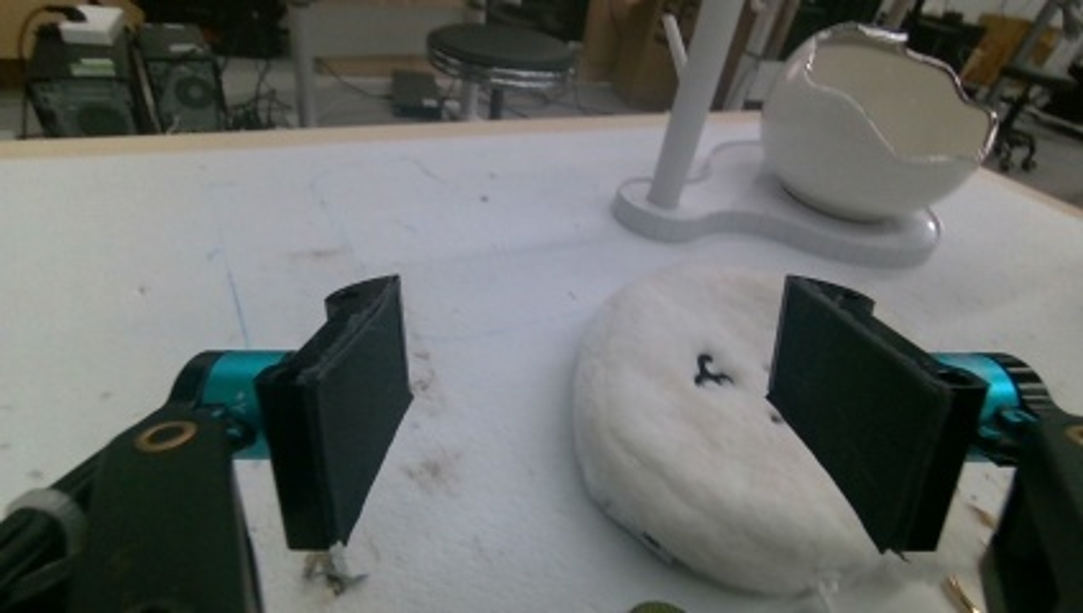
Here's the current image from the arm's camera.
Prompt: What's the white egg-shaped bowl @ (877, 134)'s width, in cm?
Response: About 12.6 centimeters.

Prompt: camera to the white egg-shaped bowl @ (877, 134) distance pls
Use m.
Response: About 0.312 meters.

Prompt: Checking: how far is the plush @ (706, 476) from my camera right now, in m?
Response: About 0.163 meters.

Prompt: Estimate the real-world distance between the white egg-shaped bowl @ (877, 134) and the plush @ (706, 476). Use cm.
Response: About 25.3 centimeters.

